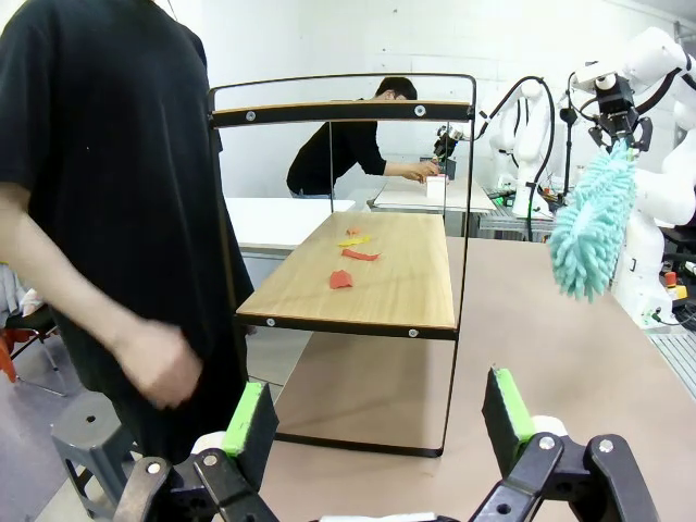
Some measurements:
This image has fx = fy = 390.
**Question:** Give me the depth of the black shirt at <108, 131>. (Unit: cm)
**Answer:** Maybe 38.5 centimeters.

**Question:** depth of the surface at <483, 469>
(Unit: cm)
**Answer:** It's about 35.5 centimeters away.

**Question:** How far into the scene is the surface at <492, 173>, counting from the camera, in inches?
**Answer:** Estimated at 119.4 inches.

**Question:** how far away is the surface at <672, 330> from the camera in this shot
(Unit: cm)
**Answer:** About 78.0 centimeters from the camera.

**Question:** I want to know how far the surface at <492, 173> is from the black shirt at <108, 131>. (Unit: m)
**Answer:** That's roughly 3.083 meters.

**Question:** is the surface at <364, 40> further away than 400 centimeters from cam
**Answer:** No

